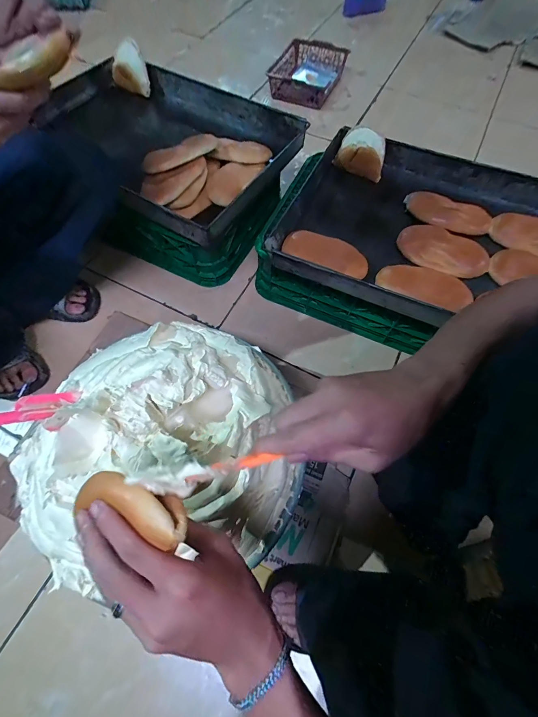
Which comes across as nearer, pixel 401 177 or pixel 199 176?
pixel 199 176

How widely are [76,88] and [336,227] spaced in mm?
793

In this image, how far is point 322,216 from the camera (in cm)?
66.5

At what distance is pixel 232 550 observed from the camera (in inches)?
10.23

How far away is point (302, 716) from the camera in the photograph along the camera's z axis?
230 mm

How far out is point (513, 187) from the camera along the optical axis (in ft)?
2.277

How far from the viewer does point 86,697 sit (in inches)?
19.61

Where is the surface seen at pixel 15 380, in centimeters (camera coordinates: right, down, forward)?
(-54.1, 4.7, 67.2)

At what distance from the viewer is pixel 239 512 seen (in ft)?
1.302

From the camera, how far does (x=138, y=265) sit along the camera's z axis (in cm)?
83.6

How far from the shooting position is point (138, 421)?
377 mm

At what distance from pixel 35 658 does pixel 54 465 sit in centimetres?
36.9

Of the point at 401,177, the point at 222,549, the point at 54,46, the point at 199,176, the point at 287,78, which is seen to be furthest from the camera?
the point at 287,78

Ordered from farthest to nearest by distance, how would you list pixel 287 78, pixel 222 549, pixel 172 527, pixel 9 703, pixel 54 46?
pixel 287 78 > pixel 9 703 > pixel 54 46 > pixel 222 549 > pixel 172 527

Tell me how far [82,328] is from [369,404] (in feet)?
2.452

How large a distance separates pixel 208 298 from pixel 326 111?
36.97 inches

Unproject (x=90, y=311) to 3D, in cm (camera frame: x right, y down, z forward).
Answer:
(-41.9, -11.1, 74.0)

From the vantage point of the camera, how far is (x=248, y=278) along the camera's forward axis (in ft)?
2.683

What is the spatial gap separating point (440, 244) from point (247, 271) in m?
0.439

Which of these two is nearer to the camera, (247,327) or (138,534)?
(138,534)

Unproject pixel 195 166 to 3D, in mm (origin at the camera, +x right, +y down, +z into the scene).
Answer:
(-160, -418, 686)

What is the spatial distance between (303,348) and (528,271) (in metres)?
0.481

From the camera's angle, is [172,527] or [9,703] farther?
[9,703]
